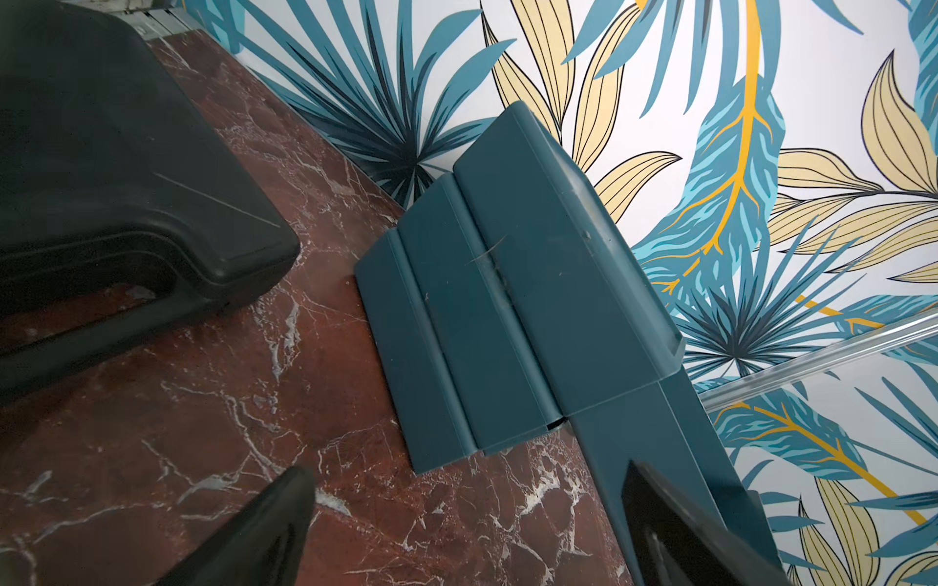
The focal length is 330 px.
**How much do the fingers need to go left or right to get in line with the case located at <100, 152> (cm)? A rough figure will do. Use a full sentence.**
The side offset from the fingertips to the case located at <100, 152> works out to 19cm left.

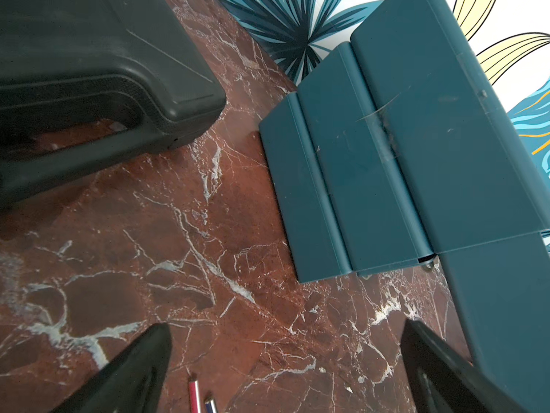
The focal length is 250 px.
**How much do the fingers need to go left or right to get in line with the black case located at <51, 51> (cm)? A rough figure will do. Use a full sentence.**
The side offset from the fingertips to the black case located at <51, 51> works out to 13cm left.

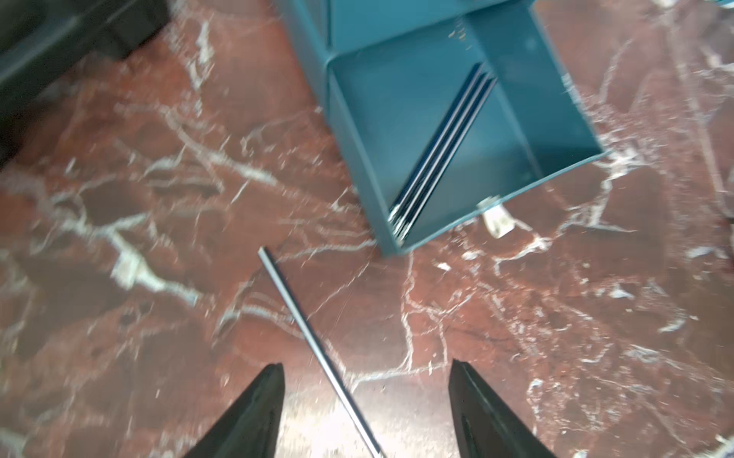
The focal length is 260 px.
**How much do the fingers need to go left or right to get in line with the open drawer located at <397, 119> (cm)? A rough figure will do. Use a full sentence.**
The side offset from the fingertips to the open drawer located at <397, 119> works out to 3cm right.

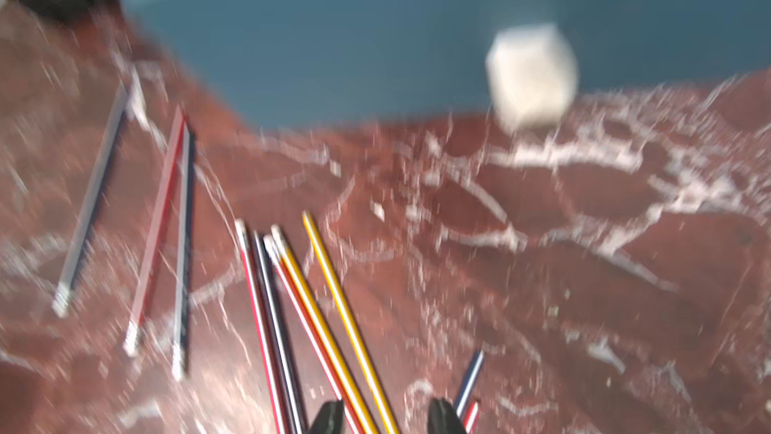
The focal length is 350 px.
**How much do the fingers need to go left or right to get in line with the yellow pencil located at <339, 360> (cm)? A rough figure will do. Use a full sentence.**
The side offset from the fingertips to the yellow pencil located at <339, 360> works out to 3cm left.

